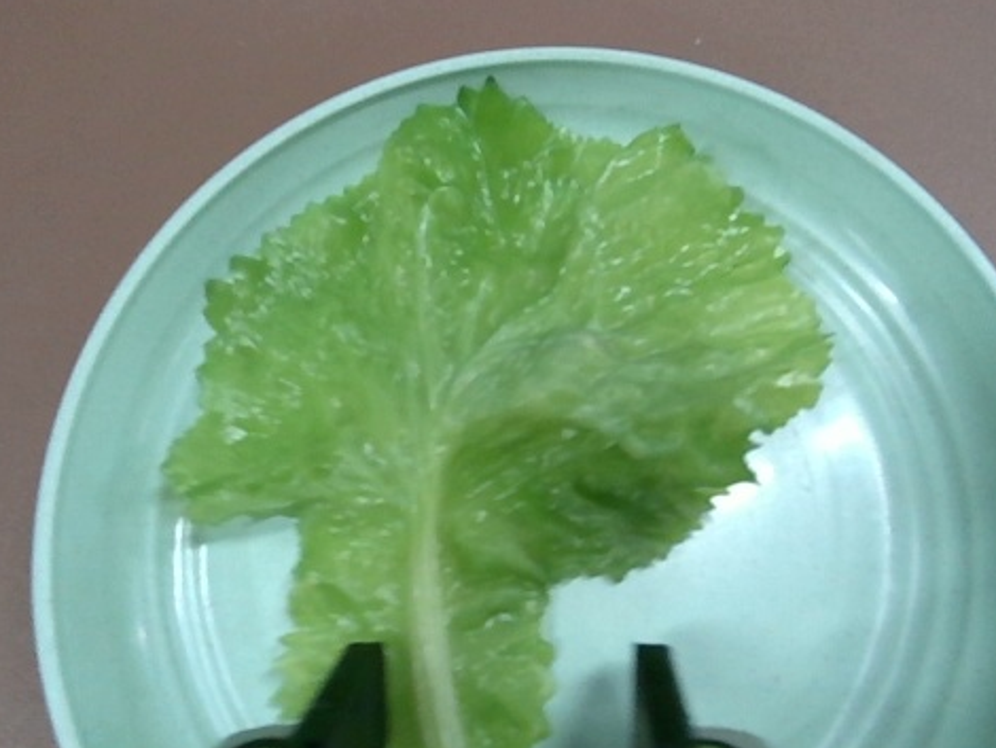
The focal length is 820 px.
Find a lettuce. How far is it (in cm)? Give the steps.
Location: (494, 367)
Edge pixels: (207, 307), (637, 567)
Size in the image = sqrt((637 - 207)**2 + (567 - 307)**2) = 502 px
Actual size ~ 10.3 cm
Distance = focal length * actual size / size in the image = 820 * 10.3 / 502 = 16.8 cm
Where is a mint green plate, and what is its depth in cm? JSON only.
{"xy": [880, 600], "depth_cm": 17.2}
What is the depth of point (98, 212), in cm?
19.7
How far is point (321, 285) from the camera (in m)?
0.170
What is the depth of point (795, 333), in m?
0.171
